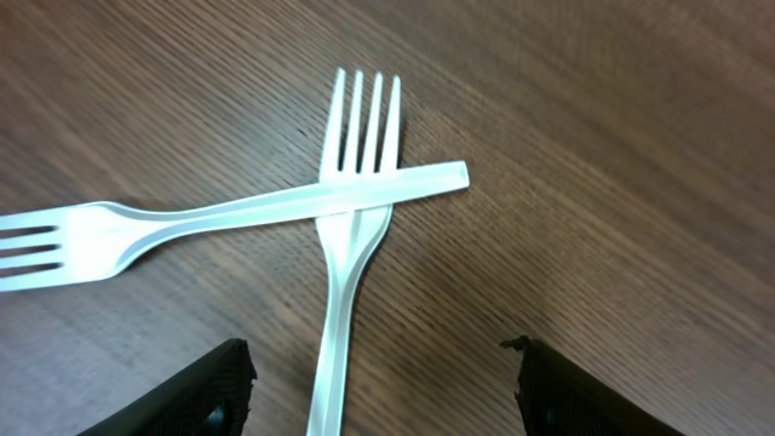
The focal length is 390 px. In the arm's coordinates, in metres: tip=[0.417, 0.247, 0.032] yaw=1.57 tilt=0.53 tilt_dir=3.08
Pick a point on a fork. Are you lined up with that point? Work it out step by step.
Fork: at (351, 230)
Going straight down, the gripper lands at: (380, 324)
Error right in the picture ≈ -0.011 m
Error up in the picture ≈ 0.032 m
Picture right, in the arm's axes = (cos(yaw), sin(yaw)) = (cos(1.57), sin(1.57)) = (0.001, 1.000)
Picture up, in the arm's axes = (-sin(yaw), cos(yaw)) = (-1.000, 0.001)
Move = error right × picture right + error up × picture up = -0.011 × (0.001, 1.000) + 0.032 × (-1.000, 0.001) = (-0.032, -0.011) m
New position = tip + move = (0.417, 0.247) + (-0.032, -0.011) = (0.385, 0.236) m
Length of the move = √((-0.032)² + (-0.011)²) = 0.034 m
Lined up (within 0.02 m)? 0.034 ≥ 0.02, so no
